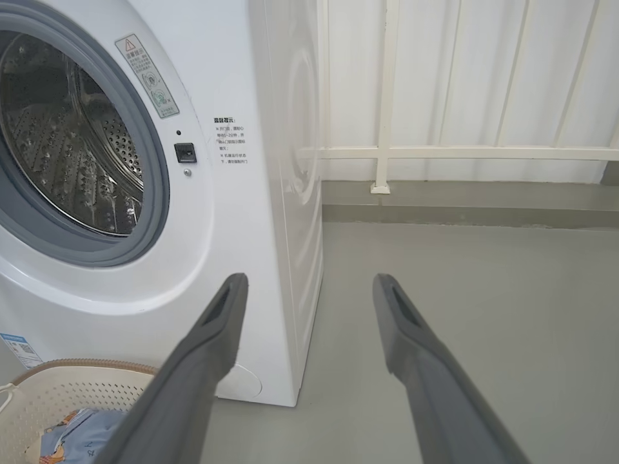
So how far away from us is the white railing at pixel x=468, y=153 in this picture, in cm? 105.5
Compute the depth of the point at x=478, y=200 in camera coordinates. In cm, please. 106.6
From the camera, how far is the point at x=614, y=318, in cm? 67.9
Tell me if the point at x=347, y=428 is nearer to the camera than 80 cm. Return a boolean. True
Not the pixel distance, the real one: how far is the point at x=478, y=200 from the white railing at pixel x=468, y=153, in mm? 158
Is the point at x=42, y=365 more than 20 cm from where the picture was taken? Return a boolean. True
